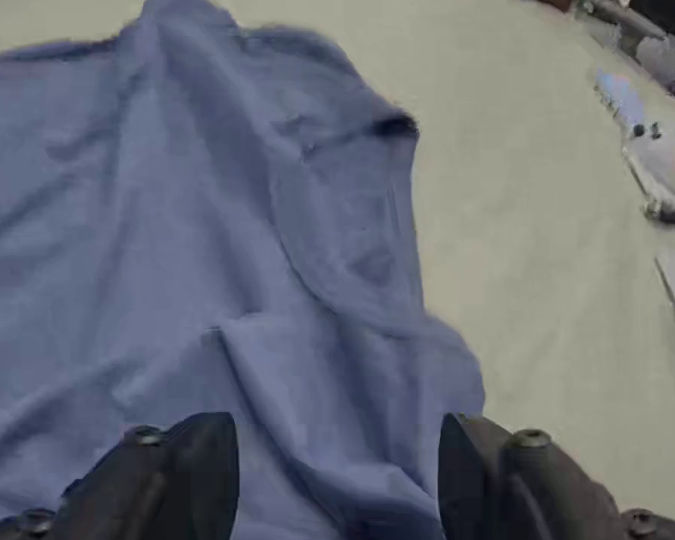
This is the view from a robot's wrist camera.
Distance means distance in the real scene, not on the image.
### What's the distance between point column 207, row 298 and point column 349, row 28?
426 millimeters

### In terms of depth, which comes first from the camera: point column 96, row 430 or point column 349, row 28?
point column 96, row 430

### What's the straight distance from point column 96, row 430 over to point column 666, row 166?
480 millimeters

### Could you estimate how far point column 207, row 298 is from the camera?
199 millimeters

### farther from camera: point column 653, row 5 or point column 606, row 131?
point column 653, row 5

